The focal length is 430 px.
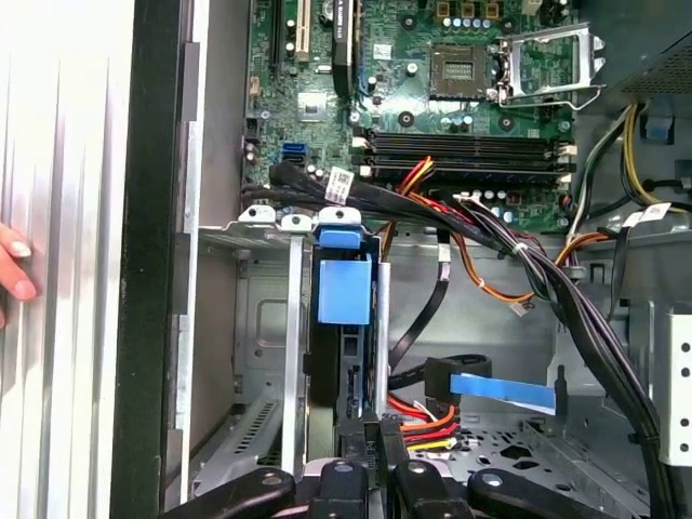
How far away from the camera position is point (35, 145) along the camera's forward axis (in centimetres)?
34.0

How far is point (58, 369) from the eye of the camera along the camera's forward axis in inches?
13.17

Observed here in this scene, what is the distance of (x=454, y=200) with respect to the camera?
0.27m

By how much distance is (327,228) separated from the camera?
17.7 centimetres

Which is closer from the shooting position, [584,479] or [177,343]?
[177,343]

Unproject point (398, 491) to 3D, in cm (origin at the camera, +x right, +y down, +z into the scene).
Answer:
(1.3, 5.5, 10.3)

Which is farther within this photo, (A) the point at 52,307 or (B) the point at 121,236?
(A) the point at 52,307

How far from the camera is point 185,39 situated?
168 mm

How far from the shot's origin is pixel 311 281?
0.18 m

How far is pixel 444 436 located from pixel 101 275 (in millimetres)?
289

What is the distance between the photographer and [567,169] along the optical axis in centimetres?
29.8

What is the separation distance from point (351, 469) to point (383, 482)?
15 millimetres

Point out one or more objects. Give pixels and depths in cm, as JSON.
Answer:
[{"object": "disk", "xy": [348, 358], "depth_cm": 18.0}]

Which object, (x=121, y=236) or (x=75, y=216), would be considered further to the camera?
(x=75, y=216)

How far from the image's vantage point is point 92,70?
34.1cm

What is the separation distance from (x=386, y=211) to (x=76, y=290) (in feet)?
0.84

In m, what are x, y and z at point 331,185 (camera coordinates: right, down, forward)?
(-0.007, -0.045, 0.246)

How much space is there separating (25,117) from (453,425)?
0.39 meters
